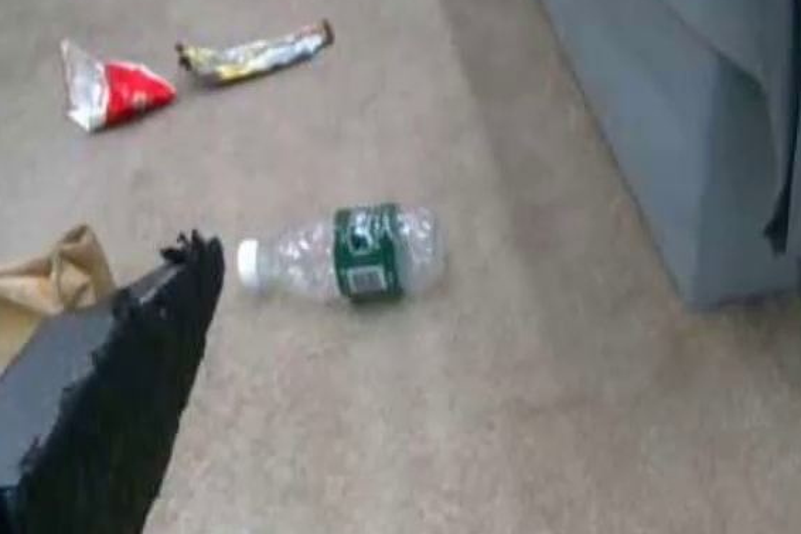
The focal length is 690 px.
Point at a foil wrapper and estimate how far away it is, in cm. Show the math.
Position in the image: (254, 53)
Edges: (184, 67), (330, 44)
Size in the image = sqrt((330 - 184)^2 + (67 - 44)^2) = 148 px
Physical size: about 18.8 cm
Depth = focal length * physical size / size in the image = 690 * 18.8 / 148 = 87.6 cm
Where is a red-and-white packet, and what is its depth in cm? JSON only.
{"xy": [109, 85], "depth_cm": 84.5}
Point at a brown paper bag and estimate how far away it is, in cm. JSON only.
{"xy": [3, 293], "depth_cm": 60.3}
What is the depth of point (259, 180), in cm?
75.0
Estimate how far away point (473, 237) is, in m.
0.647
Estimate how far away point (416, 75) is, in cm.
84.7
